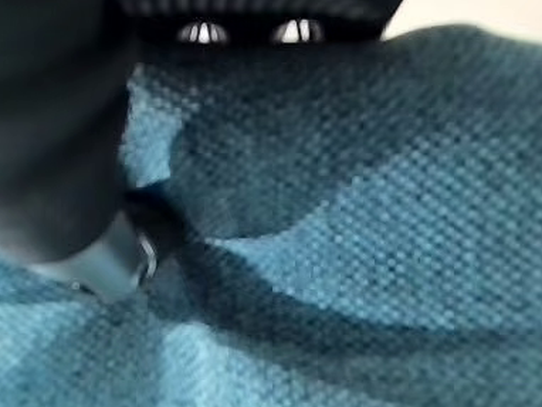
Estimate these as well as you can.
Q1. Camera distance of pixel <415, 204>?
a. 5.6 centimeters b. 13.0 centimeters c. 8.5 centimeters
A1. c

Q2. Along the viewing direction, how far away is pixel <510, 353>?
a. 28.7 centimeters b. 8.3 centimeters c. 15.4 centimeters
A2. b

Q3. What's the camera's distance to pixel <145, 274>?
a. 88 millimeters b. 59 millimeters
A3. a

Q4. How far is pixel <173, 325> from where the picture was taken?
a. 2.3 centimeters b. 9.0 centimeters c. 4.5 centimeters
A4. b

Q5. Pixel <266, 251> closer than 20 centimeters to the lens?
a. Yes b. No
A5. a

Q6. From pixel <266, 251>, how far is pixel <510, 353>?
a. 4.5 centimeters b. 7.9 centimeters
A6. a

